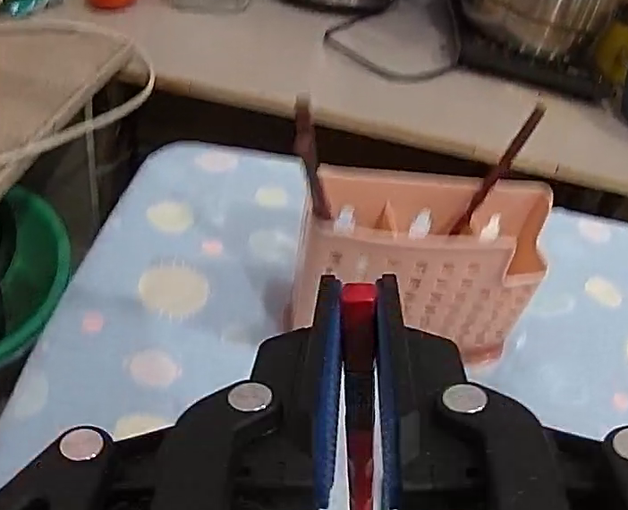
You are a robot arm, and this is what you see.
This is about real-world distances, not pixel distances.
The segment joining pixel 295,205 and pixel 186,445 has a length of 50.1 cm.
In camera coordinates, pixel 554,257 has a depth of 56.8 cm.
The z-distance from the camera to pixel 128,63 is 63.5 cm.
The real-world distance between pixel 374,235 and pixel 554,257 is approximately 32.3 cm.
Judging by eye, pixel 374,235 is 33.8 cm from the camera.
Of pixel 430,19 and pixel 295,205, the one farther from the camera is pixel 430,19.
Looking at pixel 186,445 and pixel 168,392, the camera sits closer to pixel 186,445.
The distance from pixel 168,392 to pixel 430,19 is 83.4 cm.
